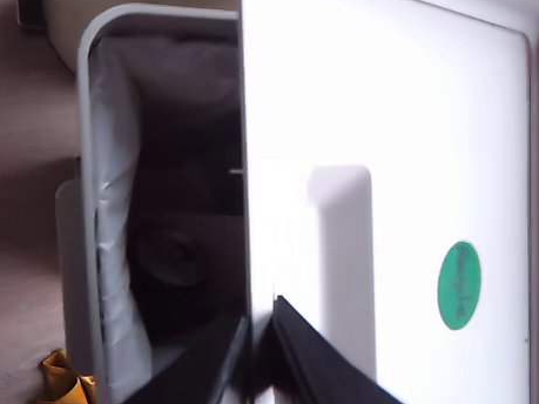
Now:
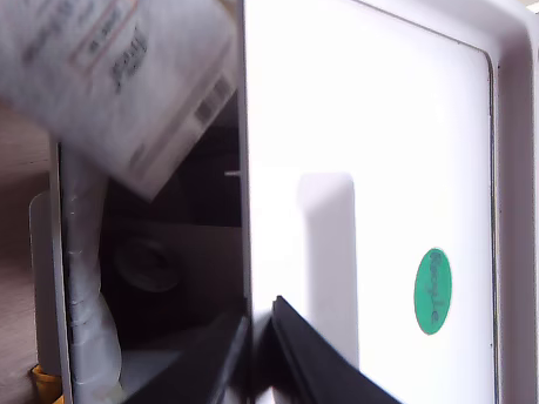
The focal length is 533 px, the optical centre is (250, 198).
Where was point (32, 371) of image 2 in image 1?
[42, 363]
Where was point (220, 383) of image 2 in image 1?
on the gripper
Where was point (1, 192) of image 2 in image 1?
[14, 179]
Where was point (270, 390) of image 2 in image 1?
moved
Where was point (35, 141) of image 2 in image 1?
[49, 128]
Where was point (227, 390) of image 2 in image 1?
on the gripper
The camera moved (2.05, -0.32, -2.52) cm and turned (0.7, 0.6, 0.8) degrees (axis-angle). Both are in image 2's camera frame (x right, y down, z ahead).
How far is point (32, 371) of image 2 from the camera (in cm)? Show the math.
In image 1: (42, 363)
Lens distortion: small
Corrected for the turn = (42, 363) rotated by (-0.7, -0.6, -0.8) degrees = (37, 374)
Disparity in x = 37 - 32 = 5 px, too small to triangulate
Estimated depth ≈ 89.9 cm
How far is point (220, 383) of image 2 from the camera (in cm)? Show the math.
In image 1: it moves with the camera, so can't triangulate
Estimated depth ≈ 8.8 cm
